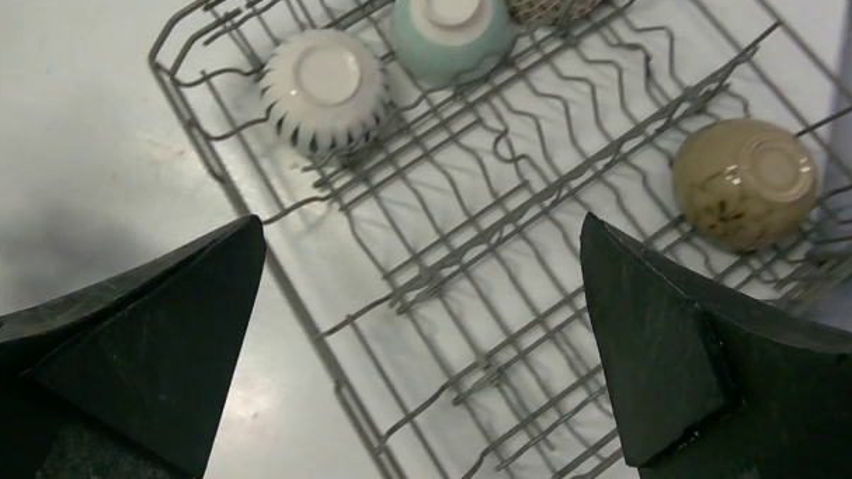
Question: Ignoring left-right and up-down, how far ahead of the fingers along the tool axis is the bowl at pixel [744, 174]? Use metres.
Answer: That'd be 0.178 metres.

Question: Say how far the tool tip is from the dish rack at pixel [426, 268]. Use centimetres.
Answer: 32.4 centimetres in a straight line.

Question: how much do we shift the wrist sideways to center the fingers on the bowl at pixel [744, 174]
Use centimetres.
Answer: Something like 23.5 centimetres right.

